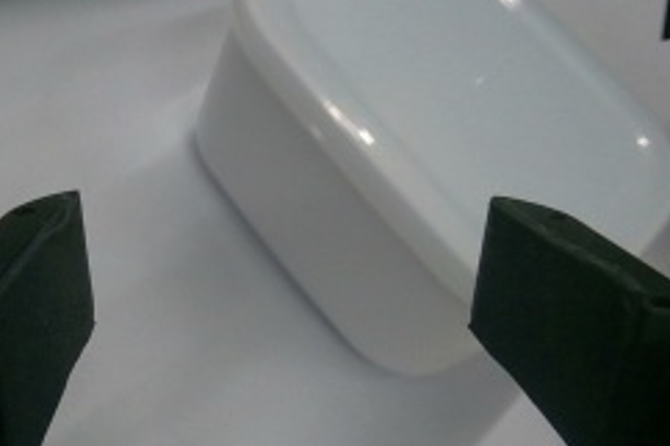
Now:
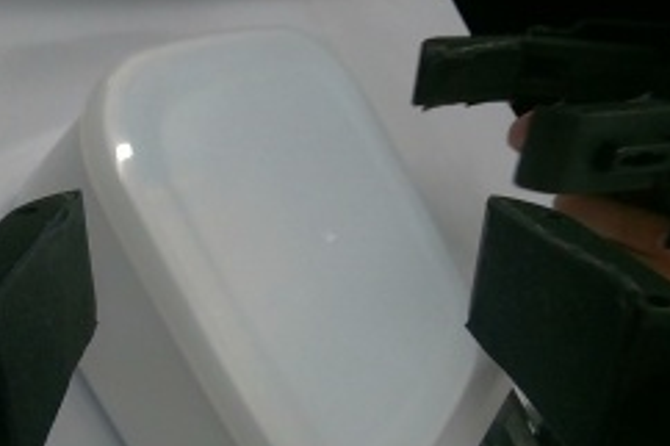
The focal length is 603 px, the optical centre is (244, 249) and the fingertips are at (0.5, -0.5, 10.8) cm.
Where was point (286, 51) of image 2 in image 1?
out of view
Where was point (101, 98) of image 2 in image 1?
out of view
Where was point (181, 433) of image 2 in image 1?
[368, 280]
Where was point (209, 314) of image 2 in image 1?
[366, 136]
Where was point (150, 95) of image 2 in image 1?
out of view
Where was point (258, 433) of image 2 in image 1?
[435, 235]
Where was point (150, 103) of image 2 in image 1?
out of view
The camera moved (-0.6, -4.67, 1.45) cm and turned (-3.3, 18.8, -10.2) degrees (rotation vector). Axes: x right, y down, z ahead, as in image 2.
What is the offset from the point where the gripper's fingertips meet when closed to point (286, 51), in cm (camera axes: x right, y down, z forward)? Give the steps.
Same point in image 1: out of view, so can't triangulate
Estimated depth ≈ 18.3 cm
Right of the camera = (x - centre x) × depth / focal length = (286 - 244) × 18.3 / 603 = 1.3 cm
Down from the camera = (y - centre y) × depth / focal length = (51 - 249) × 18.3 / 603 = -6.0 cm
From the fingertips = (right, down, depth) - fingertips = (1.3, -6.0, 18.3) - (0.5, -0.5, 10.8) = (0.8, -5.5, 7.5) cm
Between the fingers? no
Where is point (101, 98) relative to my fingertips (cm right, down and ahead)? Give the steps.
Same point in image 1: out of view, so can't triangulate
Estimated depth ≈ 12.9 cm
Right of the camera = (x - centre x) × depth / focal length = (101 - 244) × 12.9 / 603 = -3.1 cm
Down from the camera = (y - centre y) × depth / focal length = (98 - 249) × 12.9 / 603 = -3.2 cm
From the fingertips = (right, down, depth) - fingertips = (-3.1, -3.2, 12.9) - (0.5, -0.5, 10.8) = (-3.6, -2.7, 2.1) cm
Between the fingers? no
